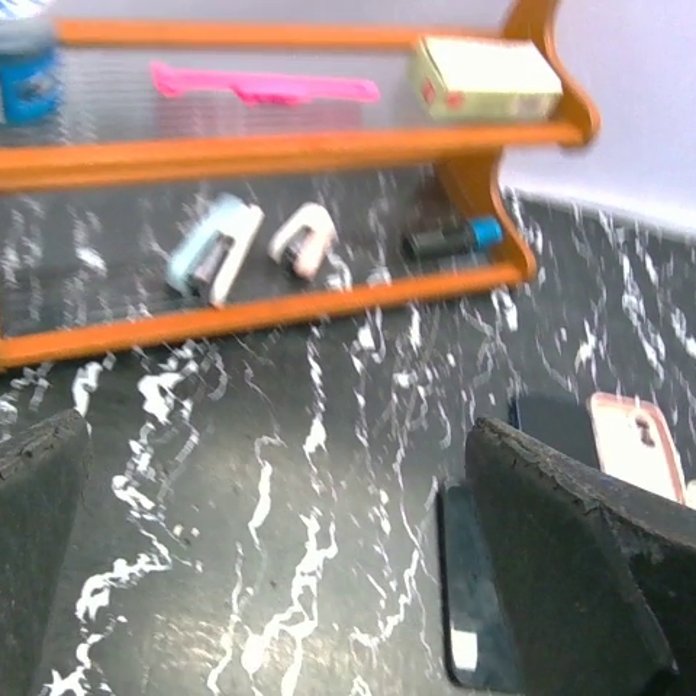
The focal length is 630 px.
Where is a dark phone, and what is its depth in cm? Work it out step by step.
Position in the image: (551, 416)
Edge pixels: (516, 397), (595, 439)
Apparent span = sqrt((595 - 516)^2 + (439 - 397)^2) = 89 px
Real span: about 7.7 cm
Depth = focal length * real span / apparent span = 630 * 7.7 / 89 = 54.5 cm
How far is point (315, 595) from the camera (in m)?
0.420
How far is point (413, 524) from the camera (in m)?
0.463
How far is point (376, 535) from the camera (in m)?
0.452
